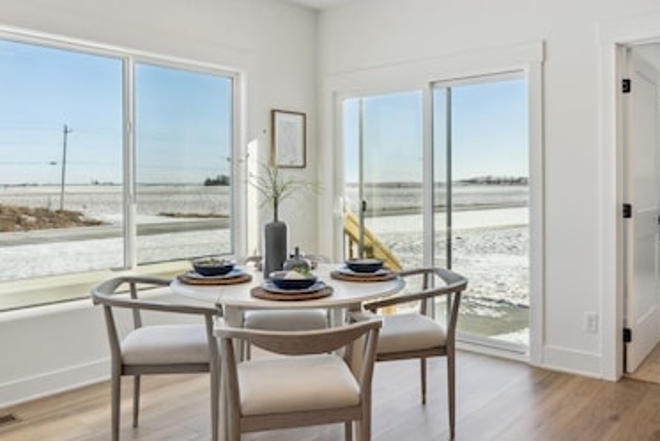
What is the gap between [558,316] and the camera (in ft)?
11.4

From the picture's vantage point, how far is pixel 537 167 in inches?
138

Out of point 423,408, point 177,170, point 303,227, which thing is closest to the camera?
point 423,408

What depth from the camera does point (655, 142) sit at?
3.69 meters

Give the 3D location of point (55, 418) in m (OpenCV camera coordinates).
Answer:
(-1.37, 0.99, 3.06)

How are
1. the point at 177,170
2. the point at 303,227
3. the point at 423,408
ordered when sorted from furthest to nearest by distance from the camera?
the point at 303,227 > the point at 177,170 > the point at 423,408

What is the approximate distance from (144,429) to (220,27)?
107 inches

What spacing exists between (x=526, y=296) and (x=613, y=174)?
1.02 metres

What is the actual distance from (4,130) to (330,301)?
2279 millimetres

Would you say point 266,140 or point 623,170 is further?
point 266,140

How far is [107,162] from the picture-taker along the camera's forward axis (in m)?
3.71

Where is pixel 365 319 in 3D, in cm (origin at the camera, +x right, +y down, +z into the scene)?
(14, 36, 210)

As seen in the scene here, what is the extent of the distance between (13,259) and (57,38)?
1287 millimetres

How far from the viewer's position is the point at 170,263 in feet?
13.3

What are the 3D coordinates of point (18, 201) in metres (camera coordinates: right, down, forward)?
(-1.74, -0.12, 3.37)

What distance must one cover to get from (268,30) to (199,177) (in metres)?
1.29

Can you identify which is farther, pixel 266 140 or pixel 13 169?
pixel 266 140

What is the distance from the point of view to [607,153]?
3209 mm

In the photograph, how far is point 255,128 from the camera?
14.4ft

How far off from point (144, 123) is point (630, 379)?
3.48 m

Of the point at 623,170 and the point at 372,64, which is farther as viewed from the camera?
the point at 372,64

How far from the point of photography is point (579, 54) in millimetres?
3295

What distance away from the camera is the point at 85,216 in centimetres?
365
